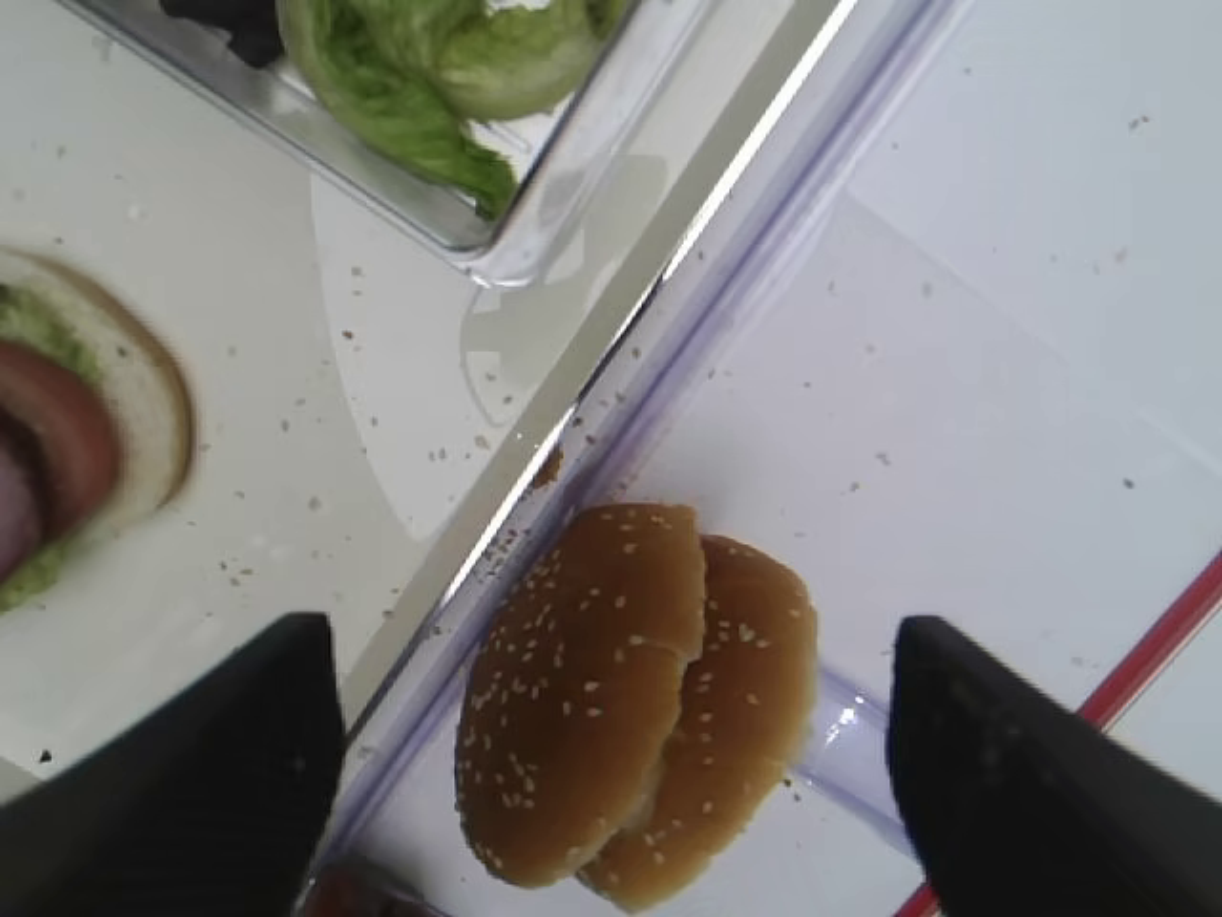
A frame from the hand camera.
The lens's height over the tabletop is 26 cm.
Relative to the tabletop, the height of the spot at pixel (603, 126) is 5 cm.
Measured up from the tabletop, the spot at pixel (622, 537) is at 6 cm.
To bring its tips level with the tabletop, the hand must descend 15 cm.
